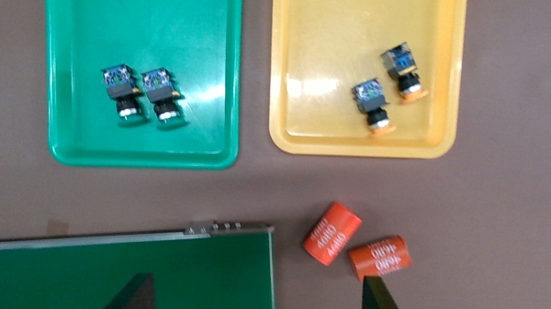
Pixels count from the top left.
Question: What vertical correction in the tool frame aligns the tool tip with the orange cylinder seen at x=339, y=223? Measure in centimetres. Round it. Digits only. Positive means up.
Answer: -7

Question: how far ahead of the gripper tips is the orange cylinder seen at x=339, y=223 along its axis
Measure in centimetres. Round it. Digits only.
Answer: 32

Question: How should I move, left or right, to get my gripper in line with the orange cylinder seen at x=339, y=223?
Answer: right

